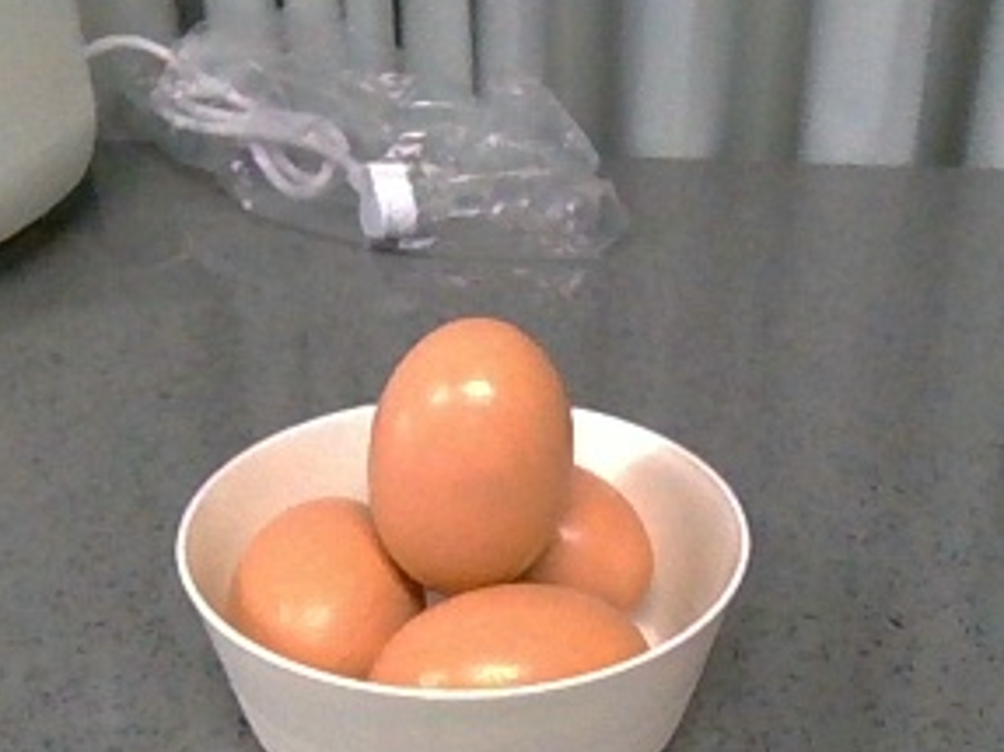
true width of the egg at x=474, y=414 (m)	0.041
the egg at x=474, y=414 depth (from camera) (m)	0.275
